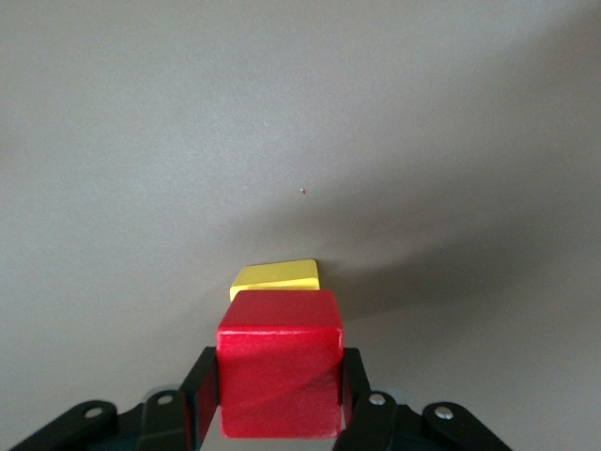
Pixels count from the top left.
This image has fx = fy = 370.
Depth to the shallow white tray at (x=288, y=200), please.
This image doesn't seem to have a shallow white tray in it.
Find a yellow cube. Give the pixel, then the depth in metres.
(x=276, y=273), 0.221 m
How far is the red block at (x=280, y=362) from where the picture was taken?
0.150 m
